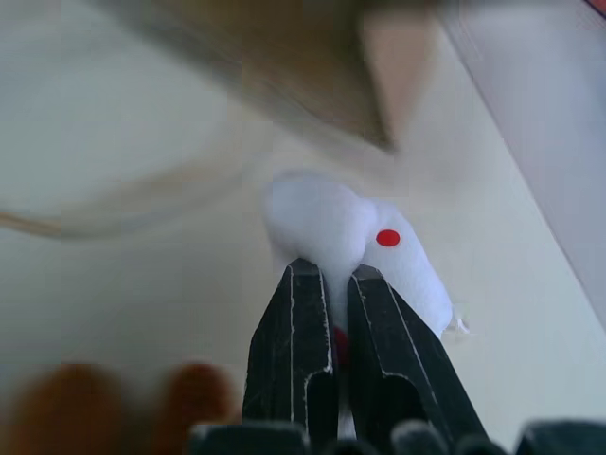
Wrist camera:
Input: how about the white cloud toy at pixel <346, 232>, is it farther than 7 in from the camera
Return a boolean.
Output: false
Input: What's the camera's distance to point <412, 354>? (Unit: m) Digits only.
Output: 0.062
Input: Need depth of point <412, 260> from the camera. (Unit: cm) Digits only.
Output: 10.6
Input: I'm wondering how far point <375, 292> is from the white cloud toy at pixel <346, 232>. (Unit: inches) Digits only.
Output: 0.9
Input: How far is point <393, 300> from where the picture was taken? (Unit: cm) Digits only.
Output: 7.3
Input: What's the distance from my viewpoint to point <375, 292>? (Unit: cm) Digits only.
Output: 7.4
